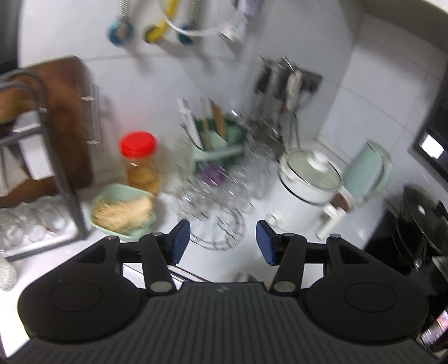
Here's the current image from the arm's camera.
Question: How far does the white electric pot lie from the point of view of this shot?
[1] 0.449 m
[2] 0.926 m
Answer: [1]

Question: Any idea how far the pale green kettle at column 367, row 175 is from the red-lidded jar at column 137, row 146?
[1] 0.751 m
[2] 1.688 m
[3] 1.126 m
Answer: [1]

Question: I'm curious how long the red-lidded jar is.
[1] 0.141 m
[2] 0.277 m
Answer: [1]

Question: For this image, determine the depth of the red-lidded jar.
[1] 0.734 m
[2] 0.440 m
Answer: [2]

